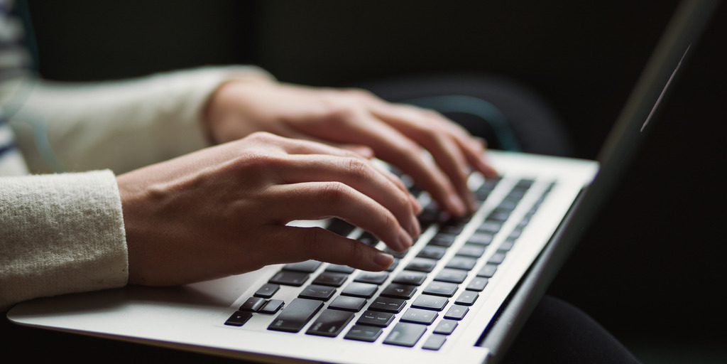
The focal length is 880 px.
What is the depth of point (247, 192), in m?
0.491
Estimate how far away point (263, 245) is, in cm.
48.4
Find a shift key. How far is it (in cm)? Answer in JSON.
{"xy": [296, 315], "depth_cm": 46.2}
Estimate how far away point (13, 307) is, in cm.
47.9
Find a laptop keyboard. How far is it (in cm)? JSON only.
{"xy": [402, 283], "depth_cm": 49.4}
